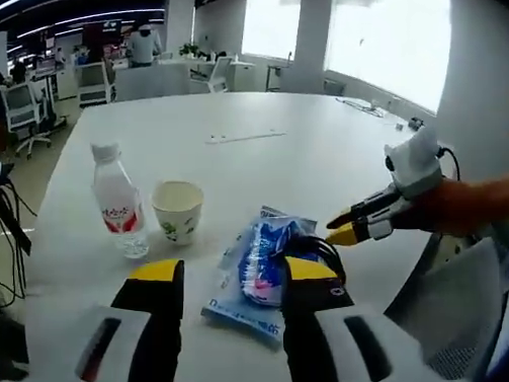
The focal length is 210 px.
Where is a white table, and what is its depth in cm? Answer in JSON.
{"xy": [309, 145], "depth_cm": 65.7}
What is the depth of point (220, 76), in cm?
257.3
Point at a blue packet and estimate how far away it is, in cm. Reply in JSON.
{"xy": [261, 265], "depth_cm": 26.1}
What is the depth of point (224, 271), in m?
0.261
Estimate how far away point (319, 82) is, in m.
1.870
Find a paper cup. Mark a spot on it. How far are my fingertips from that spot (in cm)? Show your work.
Where the fingertips would meet: pixel (228, 250), depth ≈ 12.4 cm
Paper cup: pixel (175, 212), depth ≈ 25.4 cm
Forward = object depth − fingertip depth = 25.4 − 12.4 = 13.0 cm
Right of the fingertips ≈ -6.8 cm
Down from the fingertips ≈ 0.5 cm
Total distance = √(forward² + right² + down²) = √(13.0² + (-6.8)² + 0.5²) = 14.7 cm
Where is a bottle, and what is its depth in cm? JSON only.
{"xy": [117, 212], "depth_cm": 21.4}
